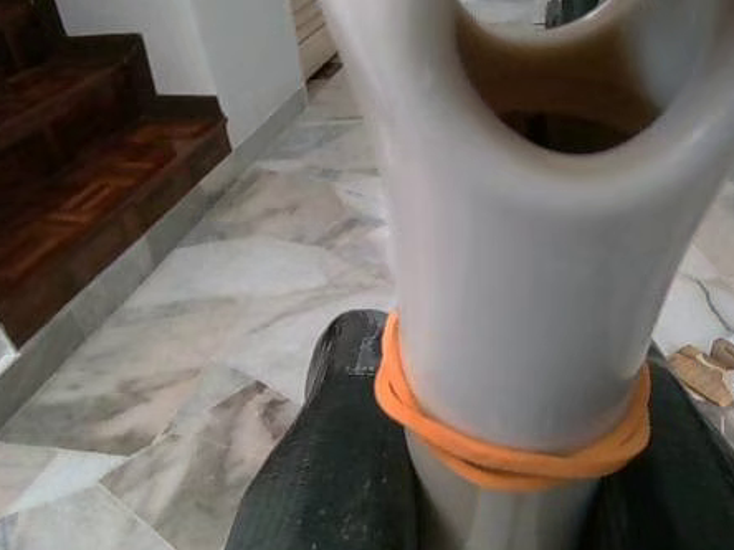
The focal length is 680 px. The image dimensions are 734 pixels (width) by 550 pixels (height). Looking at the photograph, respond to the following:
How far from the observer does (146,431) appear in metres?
1.203

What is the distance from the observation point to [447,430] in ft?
0.205

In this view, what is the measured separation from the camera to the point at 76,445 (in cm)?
120.0

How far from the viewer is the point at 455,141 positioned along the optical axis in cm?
7.1

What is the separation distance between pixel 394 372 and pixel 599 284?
0.027 meters

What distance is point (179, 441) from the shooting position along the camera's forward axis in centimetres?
117.2

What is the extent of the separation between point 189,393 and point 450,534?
49.61 inches

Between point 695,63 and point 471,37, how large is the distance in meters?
0.024

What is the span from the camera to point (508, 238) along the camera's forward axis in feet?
0.241

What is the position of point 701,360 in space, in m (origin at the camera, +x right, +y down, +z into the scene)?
(0.588, 0.151, 1.127)

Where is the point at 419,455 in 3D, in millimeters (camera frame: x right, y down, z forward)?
(5, 18, 66)

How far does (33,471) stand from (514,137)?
1275 mm

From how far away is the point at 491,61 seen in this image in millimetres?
76

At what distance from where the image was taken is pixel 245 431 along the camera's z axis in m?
1.169

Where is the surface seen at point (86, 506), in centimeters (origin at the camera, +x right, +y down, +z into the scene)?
(-43.4, 36.2, 108.5)

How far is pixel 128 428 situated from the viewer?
3.994ft

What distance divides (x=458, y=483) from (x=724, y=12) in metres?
0.052

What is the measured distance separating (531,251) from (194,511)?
107.7 centimetres
